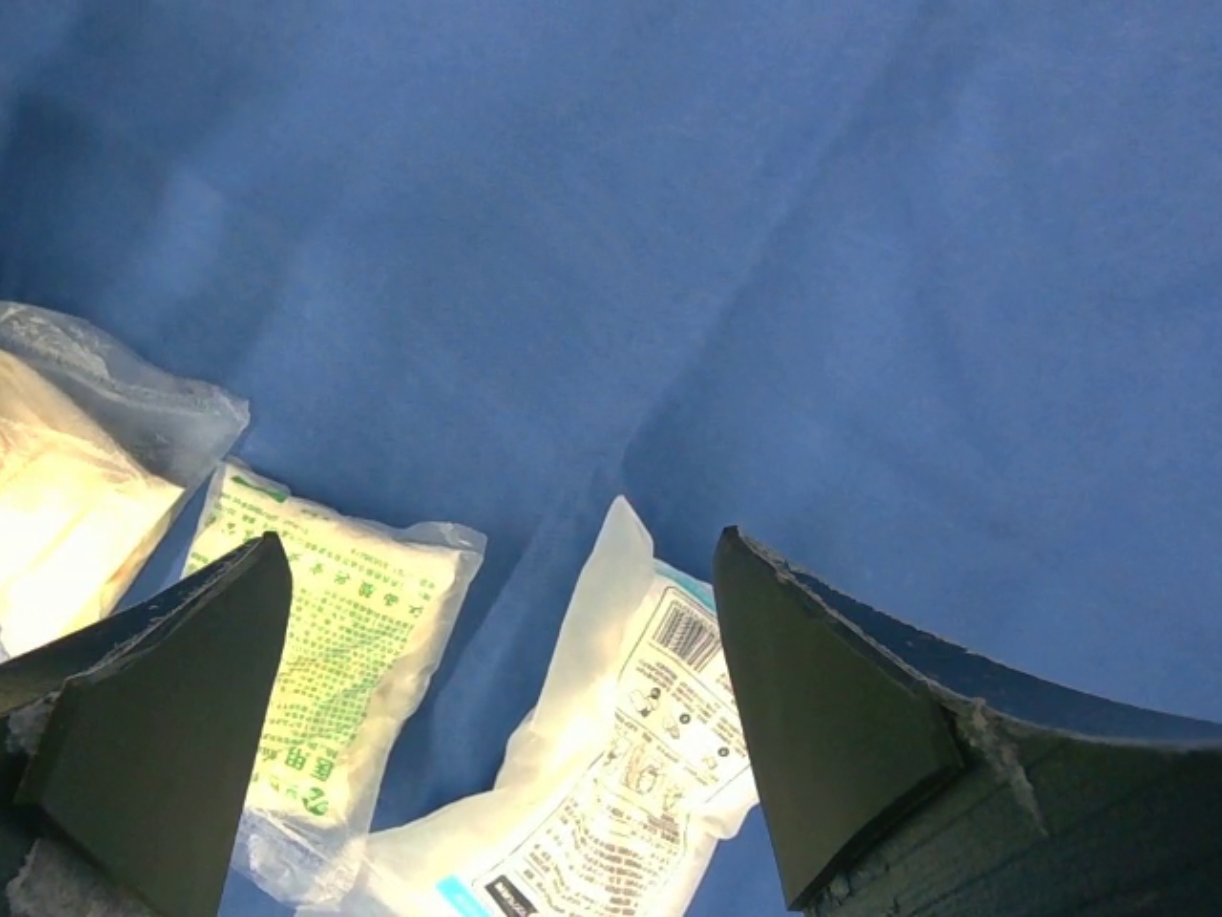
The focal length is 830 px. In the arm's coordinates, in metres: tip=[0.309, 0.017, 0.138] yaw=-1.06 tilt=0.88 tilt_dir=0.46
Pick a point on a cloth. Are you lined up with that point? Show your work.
Cloth: pixel (841, 276)
Where the gripper would land if lowered vertically: (479, 509)
Gap right in the picture ≈ 0.122 m
Gap up in the picture ≈ 0.079 m
Picture right, in the arm's axes = (cos(yaw), sin(yaw)) = (cos(-1.06), sin(-1.06)) = (0.489, -0.872)
Picture up, in the arm's axes = (-sin(yaw), cos(yaw)) = (0.872, 0.489)
Move = gap right × picture right + gap up × picture up = 0.122 × (0.489, -0.872) + 0.079 × (0.872, 0.489) = (0.129, -0.068) m
New position = tip + move = (0.309, 0.017) + (0.129, -0.068) = (0.438, -0.051) m
Distance to move = √(0.129² + (-0.068)²) = 0.146 m
Lined up (within 0.02 m)? 0.146 ≥ 0.02, so no
